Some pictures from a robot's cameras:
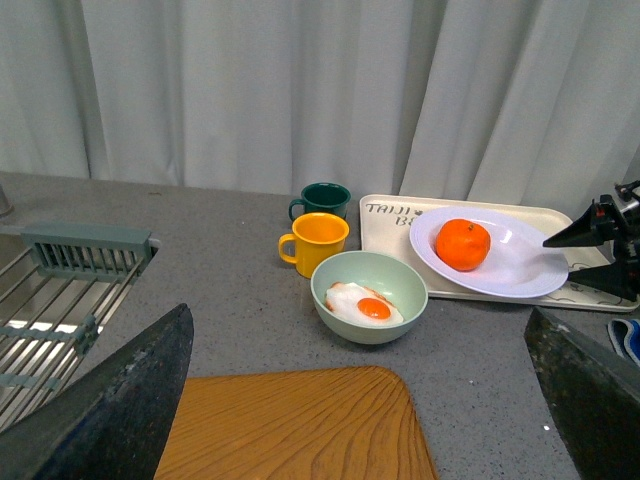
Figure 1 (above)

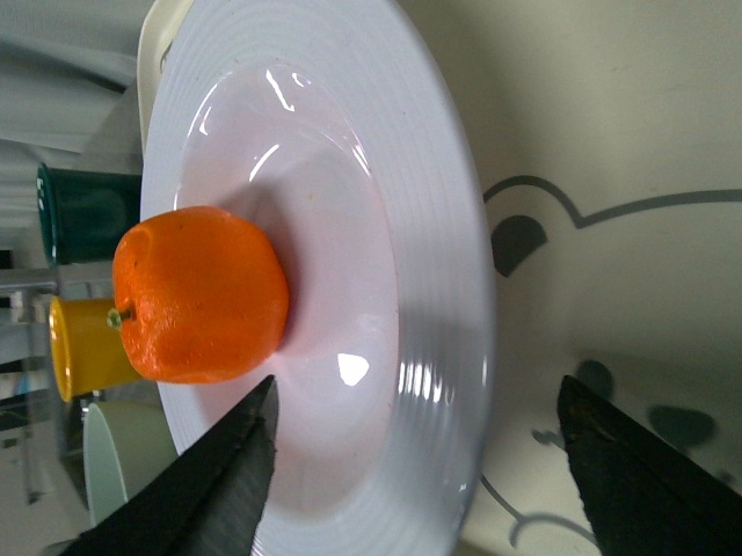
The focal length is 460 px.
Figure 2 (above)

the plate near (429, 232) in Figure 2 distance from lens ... 0.101 m
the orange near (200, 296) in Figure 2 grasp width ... 0.064 m
